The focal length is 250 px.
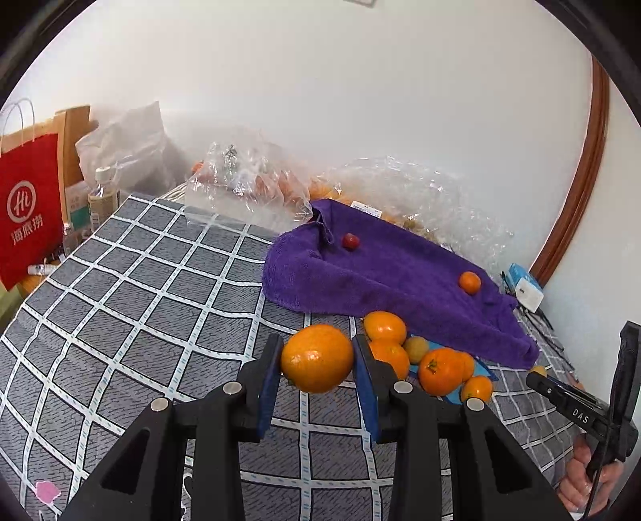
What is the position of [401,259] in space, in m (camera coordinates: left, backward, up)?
(-0.132, -0.365, 0.029)

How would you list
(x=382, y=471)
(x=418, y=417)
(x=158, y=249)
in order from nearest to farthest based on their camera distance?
(x=418, y=417) < (x=382, y=471) < (x=158, y=249)

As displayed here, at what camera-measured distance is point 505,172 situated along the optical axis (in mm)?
437

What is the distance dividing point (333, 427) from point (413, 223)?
1.352ft

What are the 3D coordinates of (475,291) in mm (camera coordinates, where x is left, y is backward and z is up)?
(-260, -344, -22)

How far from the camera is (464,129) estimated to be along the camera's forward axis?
0.402 m

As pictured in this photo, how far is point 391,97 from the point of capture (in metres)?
0.387

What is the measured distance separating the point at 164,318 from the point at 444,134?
22.86 inches

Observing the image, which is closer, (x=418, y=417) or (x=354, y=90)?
(x=418, y=417)

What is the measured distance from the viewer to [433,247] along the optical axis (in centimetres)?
39.0

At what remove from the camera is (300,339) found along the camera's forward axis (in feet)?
0.340

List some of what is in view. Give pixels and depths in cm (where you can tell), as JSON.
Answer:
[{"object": "small orange", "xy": [470, 283], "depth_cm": 34.5}, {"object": "purple towel", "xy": [385, 273], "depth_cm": 30.8}, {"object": "red bag", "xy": [28, 217]}, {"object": "small red fruit", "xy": [351, 241], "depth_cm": 31.6}, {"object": "checked cloth", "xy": [132, 305], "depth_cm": 15.0}]

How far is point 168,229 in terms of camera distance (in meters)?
0.231

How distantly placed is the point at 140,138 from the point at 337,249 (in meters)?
0.414

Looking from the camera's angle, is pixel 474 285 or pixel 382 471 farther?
pixel 474 285

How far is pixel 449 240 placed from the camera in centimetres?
42.6

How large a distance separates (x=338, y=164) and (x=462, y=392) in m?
0.461

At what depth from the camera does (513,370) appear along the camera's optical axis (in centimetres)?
23.5
